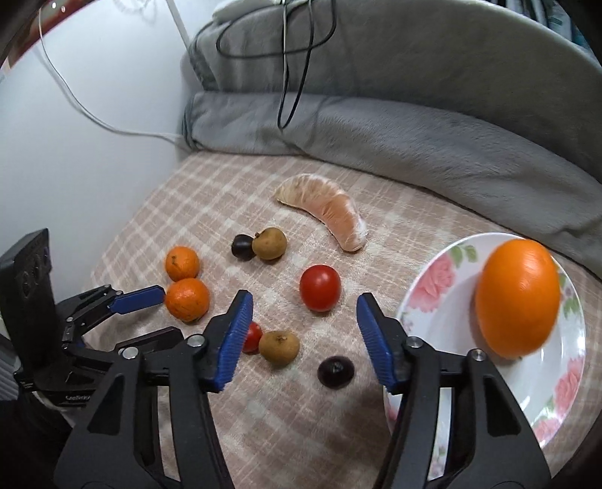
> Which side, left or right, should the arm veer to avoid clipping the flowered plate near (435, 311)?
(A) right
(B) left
(B)
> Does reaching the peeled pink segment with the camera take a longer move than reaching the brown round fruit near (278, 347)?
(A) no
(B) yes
(B)
